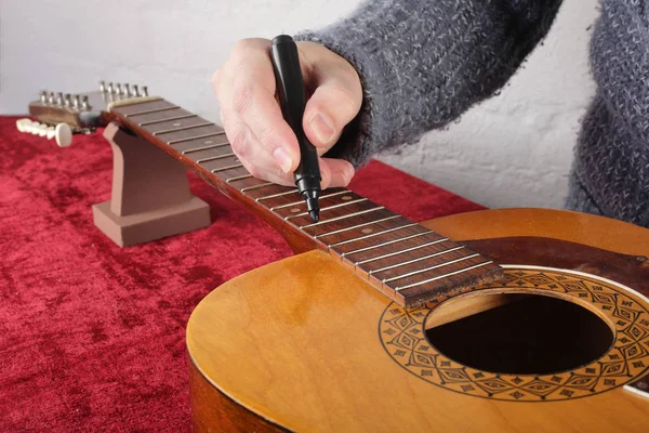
**Which has the larger depth value, the guitar soundhole or the guitar headstock?**
guitar headstock

**Depth estimate for the fret wire at [445, 275], please. Answer in cm. Number only.**
65.6

**How much deeper does point [191, 258] sit in the image than point [236, 369]? Answer in cm. Number only.**
30.4

**How far would I have to move to get from the black marker pen at [294, 117] to the fret wire at [445, 275] in a straight line? Answer in cm. Number only.**
14.5

**How far back from the lens is the black marker pen? Answer in cm. Number only.**
72.1

